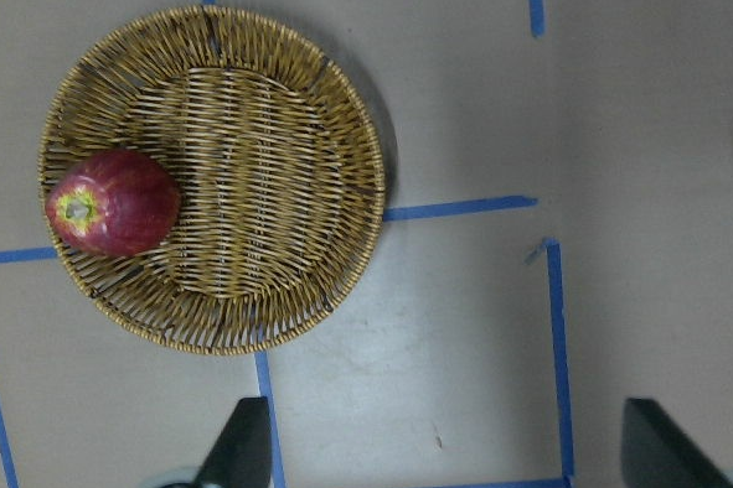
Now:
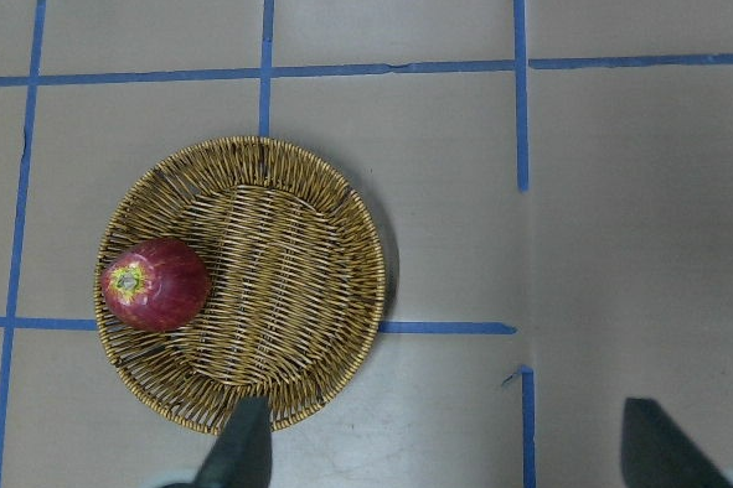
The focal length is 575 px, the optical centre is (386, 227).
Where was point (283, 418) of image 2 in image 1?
[289, 328]
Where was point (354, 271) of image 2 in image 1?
[344, 158]
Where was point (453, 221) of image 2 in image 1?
[454, 82]
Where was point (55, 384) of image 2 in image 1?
[32, 320]
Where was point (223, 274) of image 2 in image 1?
[192, 178]
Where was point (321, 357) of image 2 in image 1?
[321, 257]
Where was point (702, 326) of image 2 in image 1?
out of view
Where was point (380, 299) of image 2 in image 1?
[379, 189]
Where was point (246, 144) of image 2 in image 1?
[188, 17]
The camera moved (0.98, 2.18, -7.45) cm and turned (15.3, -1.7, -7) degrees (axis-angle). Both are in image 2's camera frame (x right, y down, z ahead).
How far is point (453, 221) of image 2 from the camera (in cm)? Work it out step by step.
Same point in image 1: (454, 82)
Lens distortion: small
With the camera's turn undone = (454, 82) rotated by (-15.3, 1.7, 7) degrees = (477, 248)
Parallax in y = 248 − 221 = 27 px
Pixels from centre = 248 − 227 = 21 px
Depth = (focal length × move down − pixels from centre × move ahead) / parallax = (575 × 2.18 − 21 × (-7.45)) / 27 = (1253.5 − (-156.45)) / 27 = 1409.95 / 27 = 52.2 cm
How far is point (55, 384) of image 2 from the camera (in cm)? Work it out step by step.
Same point in image 1: (32, 320)
Lens distortion: small
With the camera's turn undone = (32, 320) rotated by (-15.3, 1.7, 7) degrees = (12, 438)
Parallax in y = 438 − 384 = 54 px
Pixels from centre = 438 − 227 = 211 px
Depth = (focal length × move down − pixels from centre × move ahead) / parallax = (575 × 2.18 − 211 × (-7.45)) / 54 = (1253.5 − (-1571.95)) / 54 = 2825.45 / 54 = 52.3 cm
